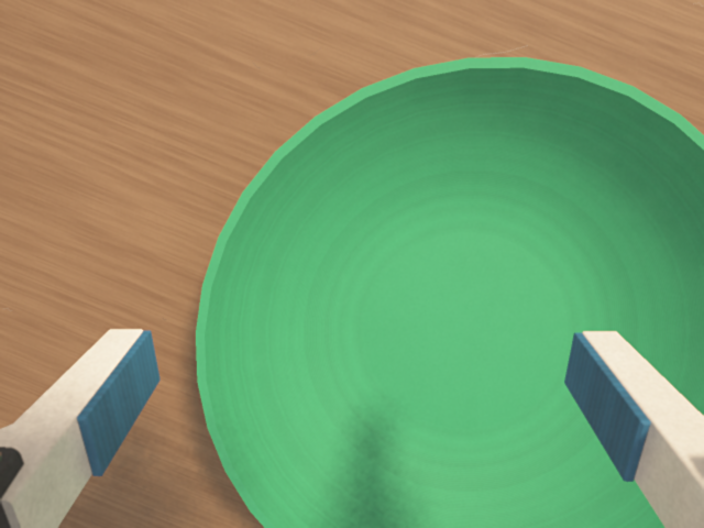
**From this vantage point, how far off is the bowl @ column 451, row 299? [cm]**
19.3 centimetres

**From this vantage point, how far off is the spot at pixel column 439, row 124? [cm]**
16.7 centimetres

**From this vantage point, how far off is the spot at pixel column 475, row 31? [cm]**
18.4 centimetres

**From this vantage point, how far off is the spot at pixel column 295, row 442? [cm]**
18.7 centimetres

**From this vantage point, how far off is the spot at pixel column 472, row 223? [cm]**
18.9 centimetres

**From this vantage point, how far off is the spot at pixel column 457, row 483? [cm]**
19.8 centimetres

